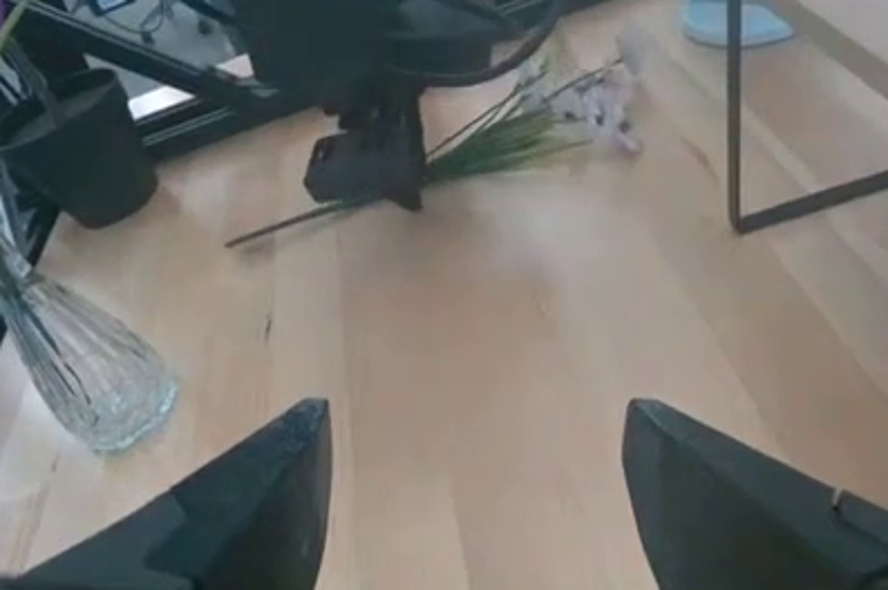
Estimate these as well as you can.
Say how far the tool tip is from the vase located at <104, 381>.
14.9 in
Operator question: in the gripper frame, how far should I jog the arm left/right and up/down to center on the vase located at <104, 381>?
left by 7.8 in; down by 5.1 in
